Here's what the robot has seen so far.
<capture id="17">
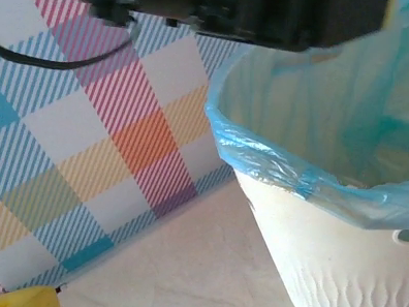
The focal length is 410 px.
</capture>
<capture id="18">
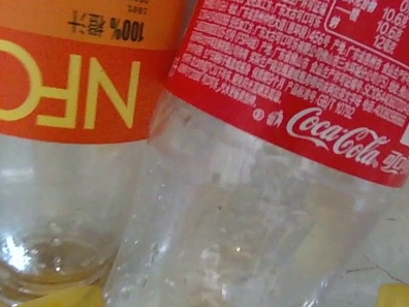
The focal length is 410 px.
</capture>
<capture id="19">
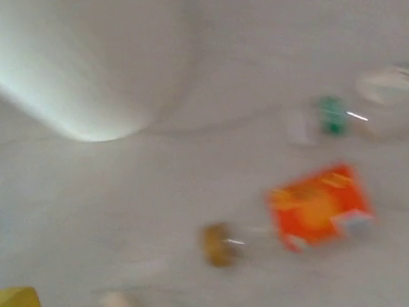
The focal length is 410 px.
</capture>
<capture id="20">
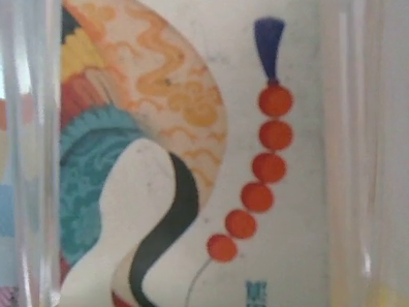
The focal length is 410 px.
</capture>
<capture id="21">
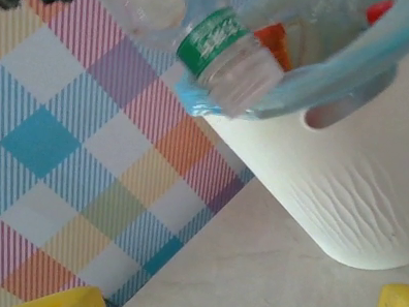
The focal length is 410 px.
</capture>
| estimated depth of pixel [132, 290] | 32.0 inches |
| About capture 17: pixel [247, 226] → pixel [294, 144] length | 7.3 inches |
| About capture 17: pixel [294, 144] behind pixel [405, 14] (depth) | 4.0 inches |
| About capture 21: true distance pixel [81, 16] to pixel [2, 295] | 19.0 inches |
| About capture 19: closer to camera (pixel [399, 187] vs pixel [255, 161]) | Pixel [399, 187] |
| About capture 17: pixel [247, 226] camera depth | 24.6 inches |
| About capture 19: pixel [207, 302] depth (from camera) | 15.0 inches |
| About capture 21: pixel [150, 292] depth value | 28.3 inches |
